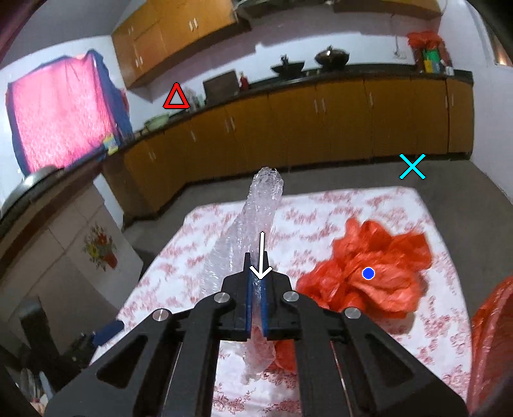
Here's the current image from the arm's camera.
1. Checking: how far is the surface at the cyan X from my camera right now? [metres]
1.22 m.
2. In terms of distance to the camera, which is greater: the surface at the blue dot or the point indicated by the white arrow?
The surface at the blue dot.
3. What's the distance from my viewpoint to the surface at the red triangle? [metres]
2.08 m.
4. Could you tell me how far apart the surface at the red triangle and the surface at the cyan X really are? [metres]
2.69 m.
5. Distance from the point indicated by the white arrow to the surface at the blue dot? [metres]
0.13 m.
